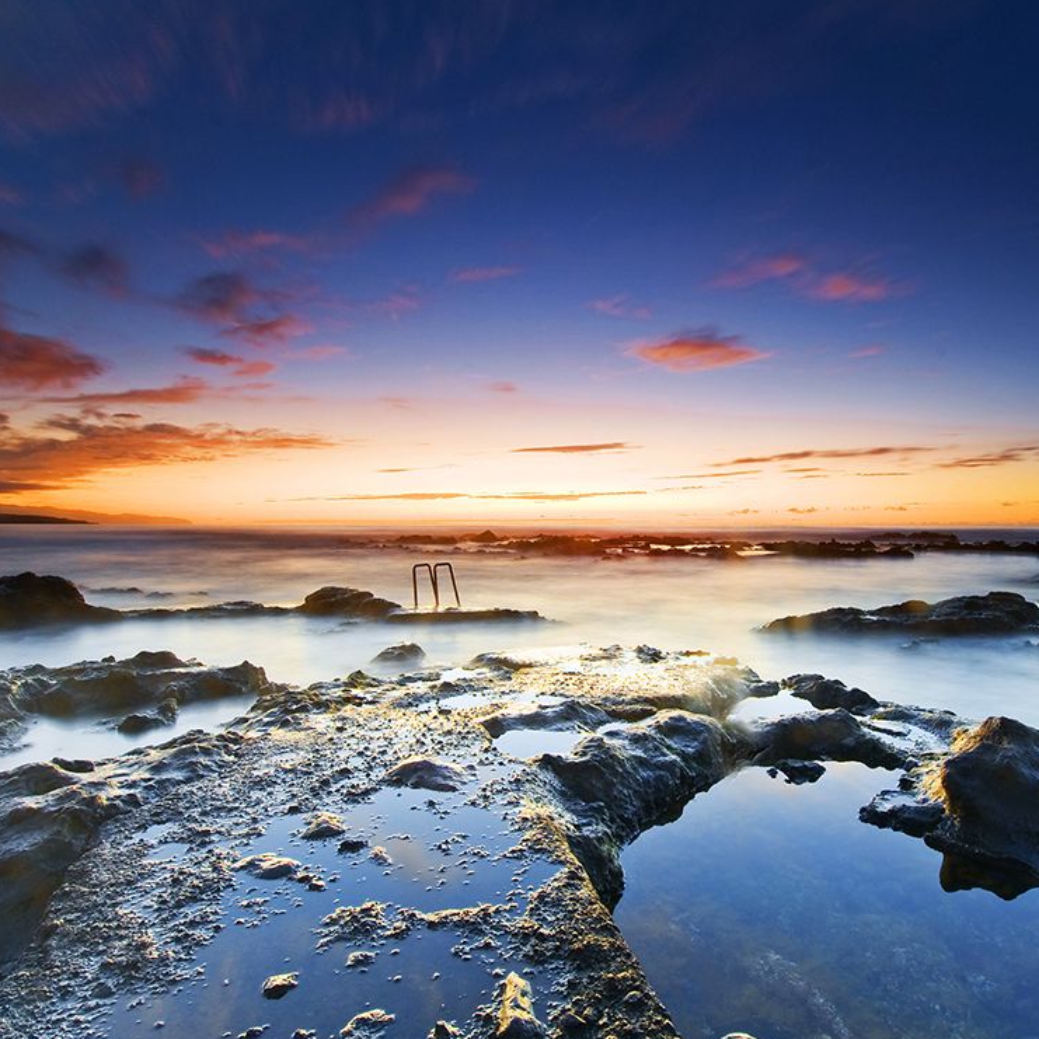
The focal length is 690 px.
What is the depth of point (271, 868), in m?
3.914
